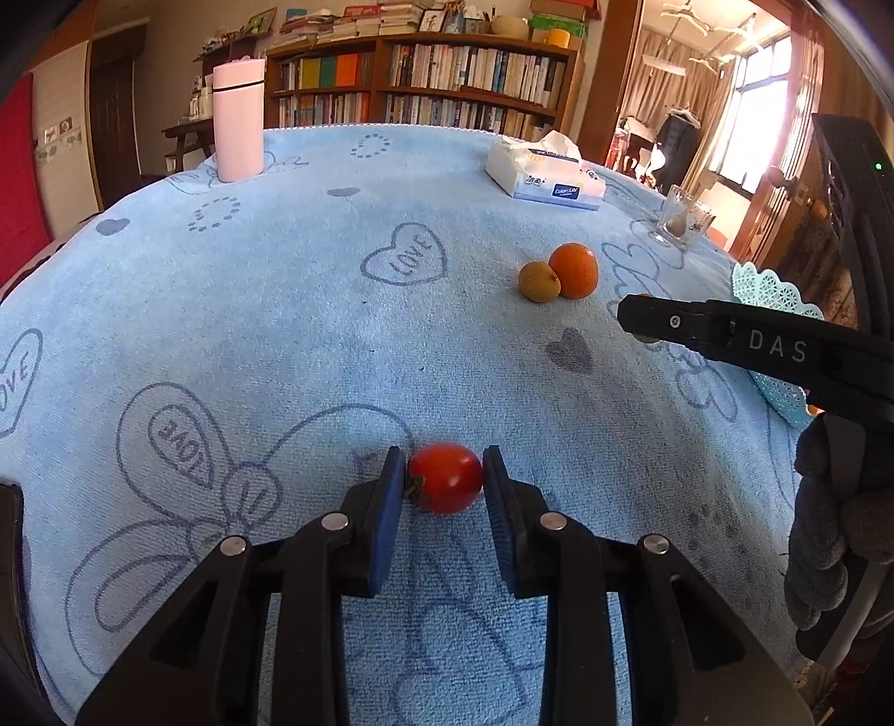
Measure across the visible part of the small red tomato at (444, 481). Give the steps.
True size: about 2.6 cm
Endpoints: (442, 513), (448, 442)
Apparent size = sqrt((448 - 442)^2 + (513 - 442)^2) = 71 px
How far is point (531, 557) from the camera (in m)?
0.070
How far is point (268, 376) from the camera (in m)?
0.149
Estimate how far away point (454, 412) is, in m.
0.154
